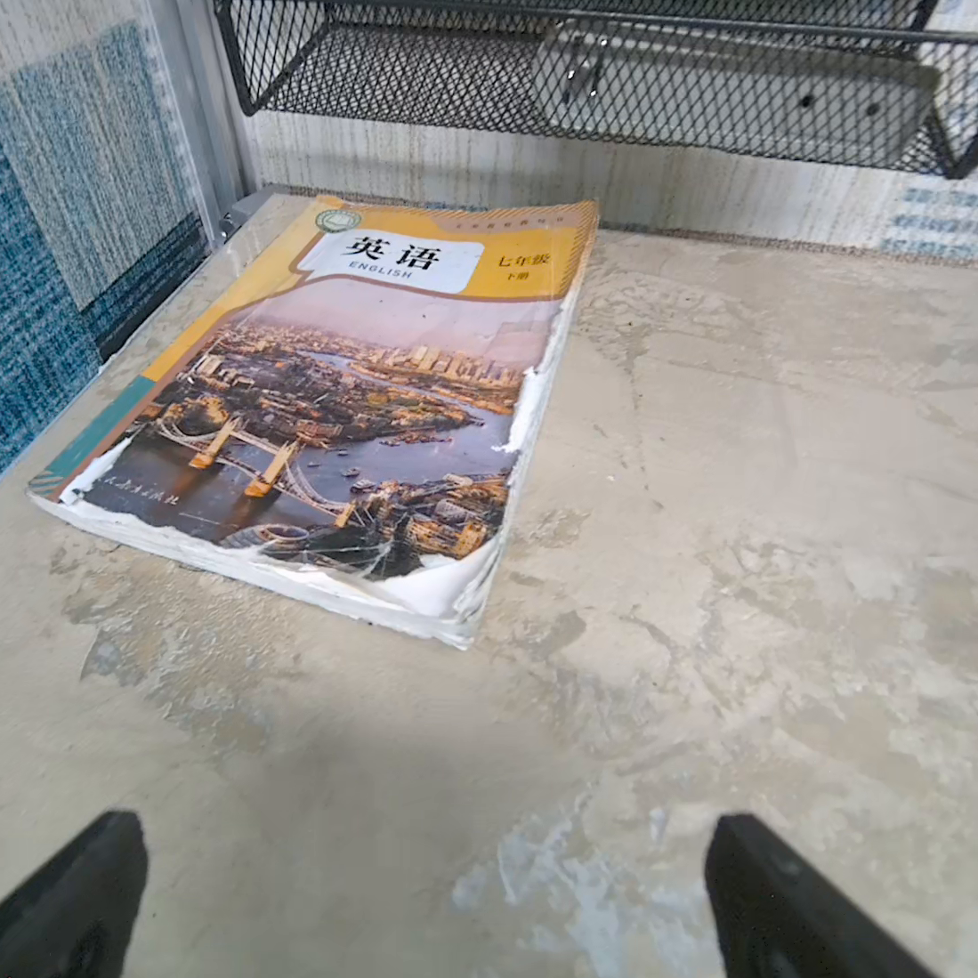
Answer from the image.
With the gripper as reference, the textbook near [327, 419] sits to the left.
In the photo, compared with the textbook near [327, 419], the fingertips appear lower.
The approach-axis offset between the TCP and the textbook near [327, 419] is 170 millimeters.
